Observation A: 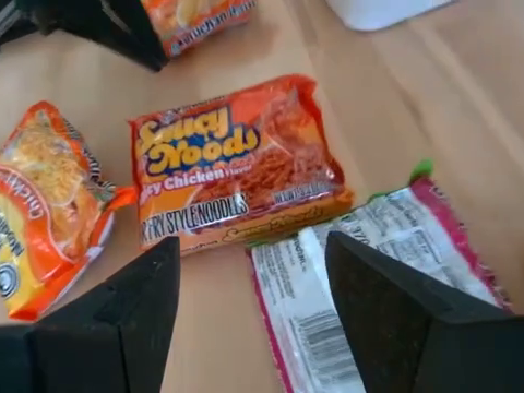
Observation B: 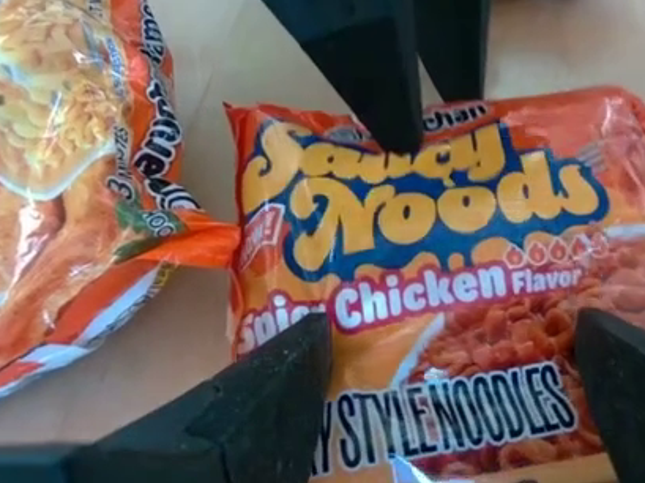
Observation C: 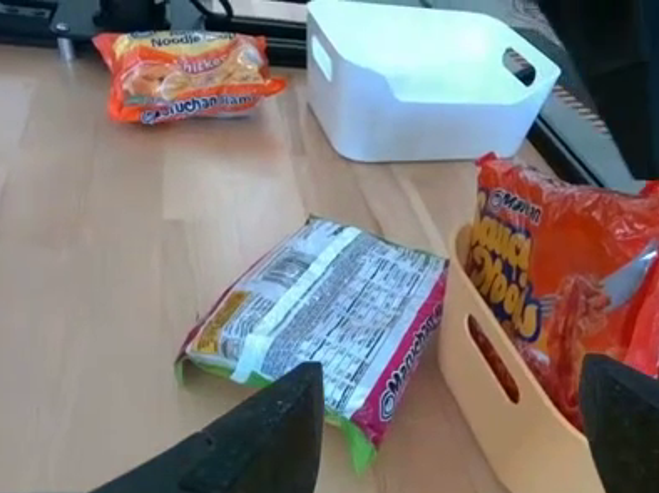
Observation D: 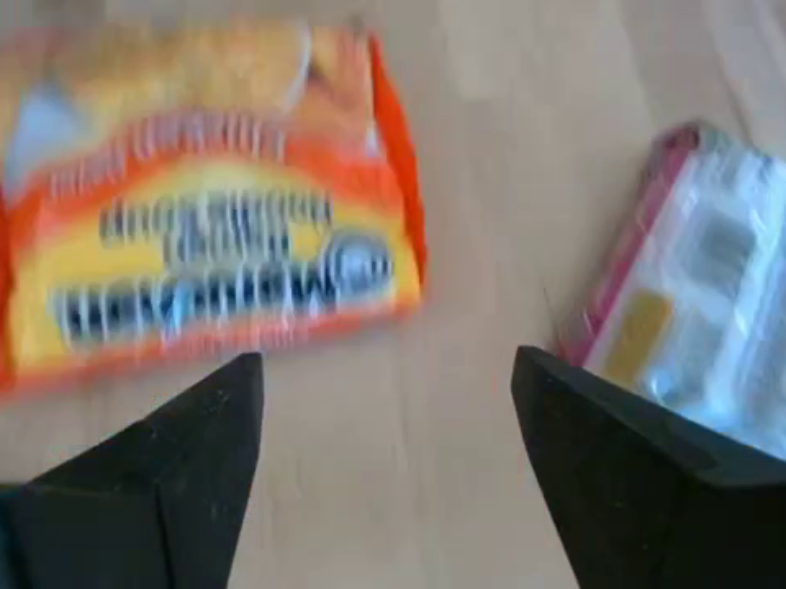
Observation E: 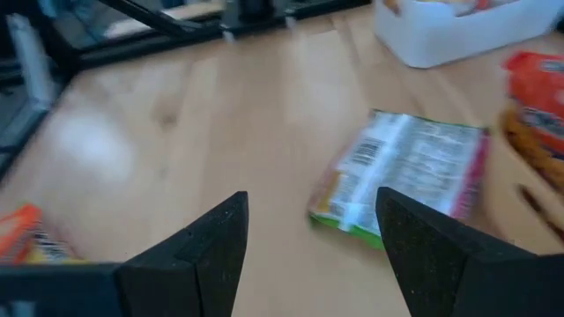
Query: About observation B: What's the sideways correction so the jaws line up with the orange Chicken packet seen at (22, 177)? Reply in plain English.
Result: Maybe 9.9 centimeters to the left.
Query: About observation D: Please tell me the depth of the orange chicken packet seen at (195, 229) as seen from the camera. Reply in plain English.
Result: It's roughly 15.2 centimeters from the lens.
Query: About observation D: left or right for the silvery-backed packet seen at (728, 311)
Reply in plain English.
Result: Right!
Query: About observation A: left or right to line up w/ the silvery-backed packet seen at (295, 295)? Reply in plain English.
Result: Right, I think.
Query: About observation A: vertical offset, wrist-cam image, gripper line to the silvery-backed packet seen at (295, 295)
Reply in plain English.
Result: Offset is 5.1 centimeters down.
